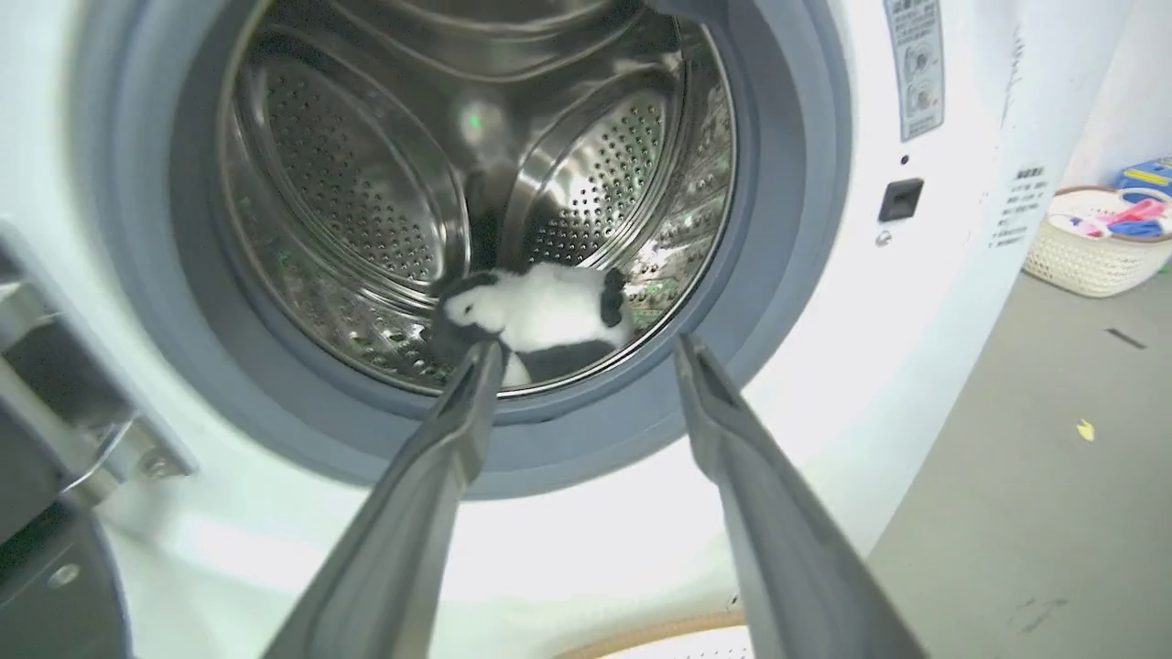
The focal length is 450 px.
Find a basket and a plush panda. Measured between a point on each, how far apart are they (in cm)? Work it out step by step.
Basket: at (1056, 264), depth ~ 91.9 cm
Plush panda: at (551, 309), depth ~ 43.6 cm
Offset across the image ~ 106.8 cm
Depth offset = 91.9 - 43.6 = 48.3 cm
Straight-line distance = sqrt(offset across the image**2 + depth offset**2) = sqrt(106.8**2 + 48.3**2) = 117.2 cm
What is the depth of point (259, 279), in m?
0.262
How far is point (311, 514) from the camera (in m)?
0.268
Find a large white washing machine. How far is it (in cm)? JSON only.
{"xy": [287, 156], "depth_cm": 49.8}
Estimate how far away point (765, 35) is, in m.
0.183
